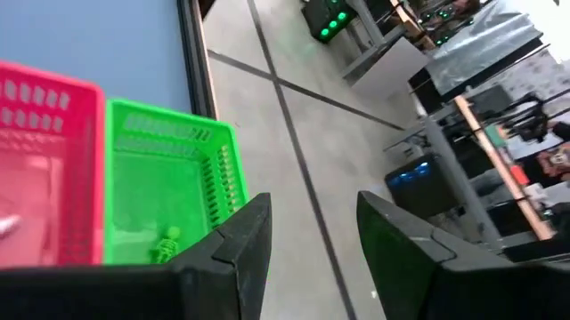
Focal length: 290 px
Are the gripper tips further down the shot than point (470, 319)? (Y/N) N.
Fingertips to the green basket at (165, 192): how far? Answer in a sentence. From the end effector fingertips to the green basket at (165, 192) it is 19.9 cm.
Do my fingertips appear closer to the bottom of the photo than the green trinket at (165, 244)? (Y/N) N.
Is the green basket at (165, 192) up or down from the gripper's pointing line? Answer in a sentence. For pointing at the green basket at (165, 192), the required vertical shift in the gripper frame is down.
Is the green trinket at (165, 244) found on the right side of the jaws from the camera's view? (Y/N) N.
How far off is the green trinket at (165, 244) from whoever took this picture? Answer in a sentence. The photo places the green trinket at (165, 244) at a depth of 23.6 cm.
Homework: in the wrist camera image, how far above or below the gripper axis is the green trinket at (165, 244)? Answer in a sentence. For the arm to point straight at the green trinket at (165, 244), its up/down shift in the gripper's own frame is 9.1 cm down.
